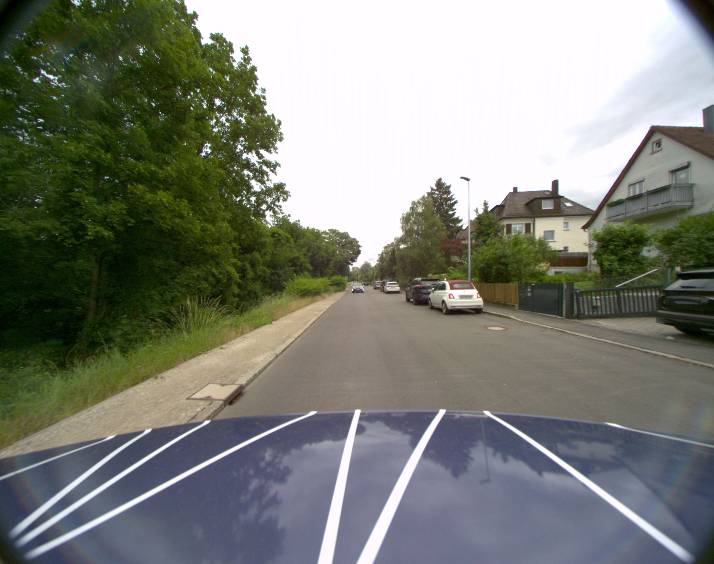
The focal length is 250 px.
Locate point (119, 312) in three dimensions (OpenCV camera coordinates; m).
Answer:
(-7.53, 0.89, 7.90)

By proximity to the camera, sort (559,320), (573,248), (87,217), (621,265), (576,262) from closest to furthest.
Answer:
(87,217) → (559,320) → (621,265) → (576,262) → (573,248)

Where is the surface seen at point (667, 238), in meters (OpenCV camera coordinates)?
(13.22, -1.97, 10.71)

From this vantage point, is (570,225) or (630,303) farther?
(570,225)

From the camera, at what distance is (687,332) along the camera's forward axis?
5.34 meters

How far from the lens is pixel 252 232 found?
2049cm

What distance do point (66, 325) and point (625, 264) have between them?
21331 mm

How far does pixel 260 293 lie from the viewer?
23204mm

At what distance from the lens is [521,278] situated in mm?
12127

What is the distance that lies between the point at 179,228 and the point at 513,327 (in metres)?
10.9

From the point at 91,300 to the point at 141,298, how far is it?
2.91 meters

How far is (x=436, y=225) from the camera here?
142 ft

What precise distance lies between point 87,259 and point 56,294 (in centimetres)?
324

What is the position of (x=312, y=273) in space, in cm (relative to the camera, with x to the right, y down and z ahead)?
(-634, -155, 3475)

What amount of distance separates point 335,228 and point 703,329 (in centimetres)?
7613

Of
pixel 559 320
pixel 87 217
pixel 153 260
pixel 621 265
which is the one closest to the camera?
pixel 87 217

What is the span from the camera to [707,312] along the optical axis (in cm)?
503

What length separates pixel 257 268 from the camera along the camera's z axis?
831 inches

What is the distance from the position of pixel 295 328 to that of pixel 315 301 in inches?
379

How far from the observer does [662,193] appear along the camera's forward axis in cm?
1391

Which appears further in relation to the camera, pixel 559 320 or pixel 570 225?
pixel 570 225

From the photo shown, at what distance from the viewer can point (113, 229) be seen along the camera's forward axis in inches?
219

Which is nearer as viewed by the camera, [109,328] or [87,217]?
[87,217]
